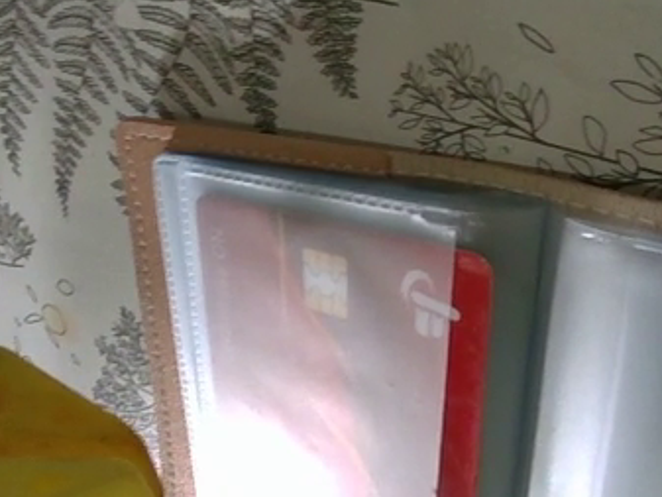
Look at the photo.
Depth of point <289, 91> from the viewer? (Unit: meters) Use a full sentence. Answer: Looking through the camera, point <289, 91> is about 0.130 meters away.
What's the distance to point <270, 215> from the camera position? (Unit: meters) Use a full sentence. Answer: Relative to the camera, point <270, 215> sits at a depth of 0.123 meters.
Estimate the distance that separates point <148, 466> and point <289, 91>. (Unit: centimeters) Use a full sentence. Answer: The 3D distance between point <148, 466> and point <289, 91> comes to 6.5 centimeters.
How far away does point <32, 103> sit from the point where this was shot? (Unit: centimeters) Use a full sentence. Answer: From the viewpoint of this photo, point <32, 103> is 16.9 centimeters away.
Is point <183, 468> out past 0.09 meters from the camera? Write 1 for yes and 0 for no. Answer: 1
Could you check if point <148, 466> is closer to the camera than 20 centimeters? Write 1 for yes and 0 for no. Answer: 1
